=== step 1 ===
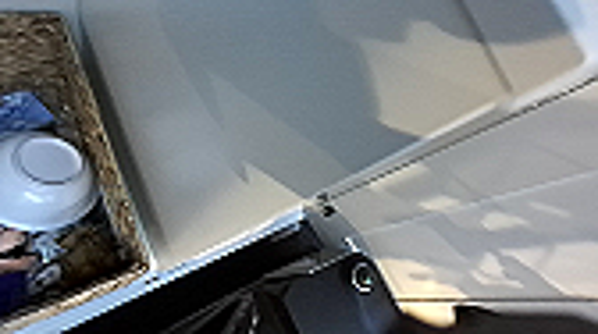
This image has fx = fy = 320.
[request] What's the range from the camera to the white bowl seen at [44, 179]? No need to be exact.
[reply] 50 cm, roughly.
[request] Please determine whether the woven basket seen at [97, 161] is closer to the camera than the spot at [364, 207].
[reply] Yes
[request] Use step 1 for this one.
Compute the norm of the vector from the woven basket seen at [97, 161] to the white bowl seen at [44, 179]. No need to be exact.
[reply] It's about 8 cm.
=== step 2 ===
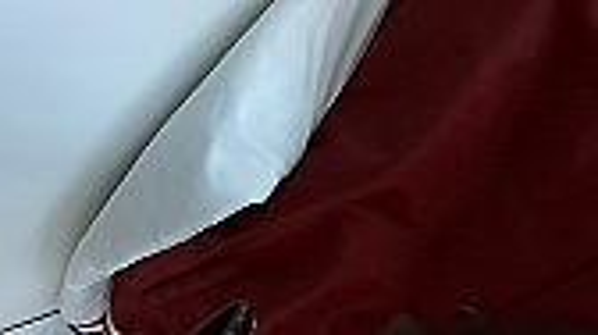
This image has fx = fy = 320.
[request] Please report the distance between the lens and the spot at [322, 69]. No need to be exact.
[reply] About 20 cm from the camera.
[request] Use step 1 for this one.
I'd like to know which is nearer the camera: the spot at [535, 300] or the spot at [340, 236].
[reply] Closer: the spot at [535, 300]
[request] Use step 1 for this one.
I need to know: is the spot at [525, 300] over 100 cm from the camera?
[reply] No
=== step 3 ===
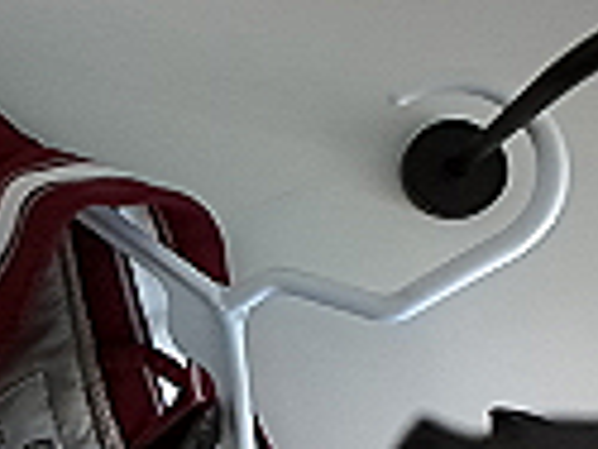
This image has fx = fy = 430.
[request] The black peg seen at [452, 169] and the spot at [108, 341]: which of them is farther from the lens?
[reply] It would be the black peg seen at [452, 169].
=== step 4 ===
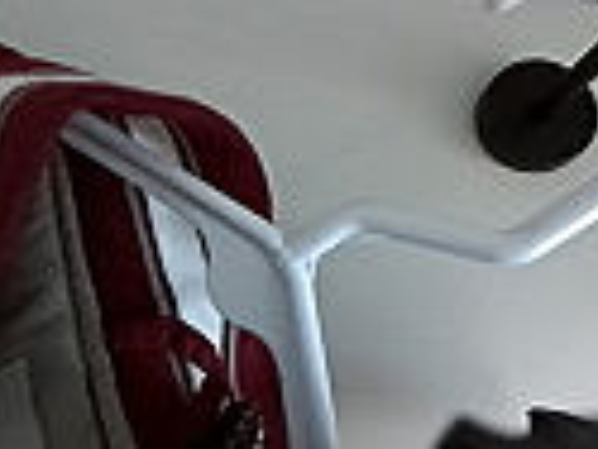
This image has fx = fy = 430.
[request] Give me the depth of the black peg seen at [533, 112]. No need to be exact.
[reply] Approximately 15 cm.
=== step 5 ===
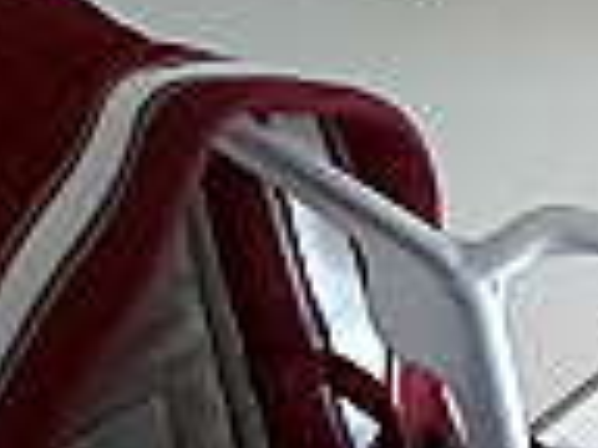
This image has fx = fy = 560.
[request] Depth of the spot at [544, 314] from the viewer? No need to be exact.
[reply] I'd say 31 cm.
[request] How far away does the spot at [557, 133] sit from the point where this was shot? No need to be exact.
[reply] Somewhere near 30 cm.
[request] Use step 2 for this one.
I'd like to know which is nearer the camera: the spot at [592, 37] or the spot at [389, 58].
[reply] Looks like the spot at [592, 37].
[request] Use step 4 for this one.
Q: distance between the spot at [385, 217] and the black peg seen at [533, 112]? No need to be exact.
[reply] Somewhere around 7 cm.
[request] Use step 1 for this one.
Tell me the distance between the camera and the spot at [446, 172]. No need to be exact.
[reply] It's about 53 cm away.
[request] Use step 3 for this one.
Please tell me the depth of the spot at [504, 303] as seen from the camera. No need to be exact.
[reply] Around 19 cm.
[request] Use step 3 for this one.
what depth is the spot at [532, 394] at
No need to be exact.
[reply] Looks like 19 cm.
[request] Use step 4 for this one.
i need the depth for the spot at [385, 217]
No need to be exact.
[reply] Approximately 16 cm.
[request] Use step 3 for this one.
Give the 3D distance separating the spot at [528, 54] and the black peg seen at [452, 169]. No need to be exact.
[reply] My estimate is 7 cm.
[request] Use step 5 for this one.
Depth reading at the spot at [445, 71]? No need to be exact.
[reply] Roughly 30 cm.
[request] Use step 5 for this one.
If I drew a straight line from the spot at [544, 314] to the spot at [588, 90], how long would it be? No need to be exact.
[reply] approx 13 cm
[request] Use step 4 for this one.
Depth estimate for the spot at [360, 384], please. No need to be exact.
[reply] Depth: 15 cm.
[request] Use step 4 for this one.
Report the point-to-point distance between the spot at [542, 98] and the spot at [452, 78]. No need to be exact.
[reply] Close to 3 cm.
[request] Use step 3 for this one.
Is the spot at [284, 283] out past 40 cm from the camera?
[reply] No
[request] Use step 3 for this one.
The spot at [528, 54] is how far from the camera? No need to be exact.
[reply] Approximately 20 cm.
